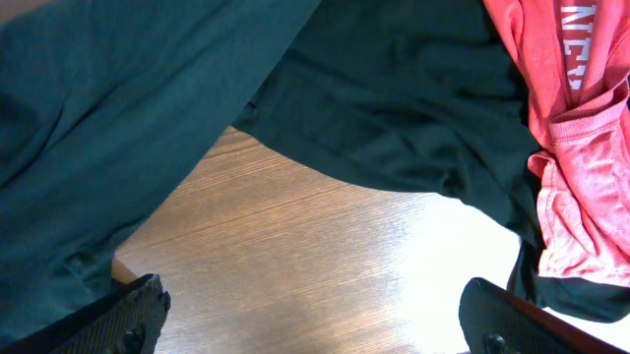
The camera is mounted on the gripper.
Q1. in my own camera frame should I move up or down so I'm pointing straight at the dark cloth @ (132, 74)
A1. Move the hand up.

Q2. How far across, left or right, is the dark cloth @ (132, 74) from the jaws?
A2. Best guess: 19.6 centimetres to the left.

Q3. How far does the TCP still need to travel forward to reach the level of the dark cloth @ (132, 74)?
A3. That'd be 28.4 centimetres.

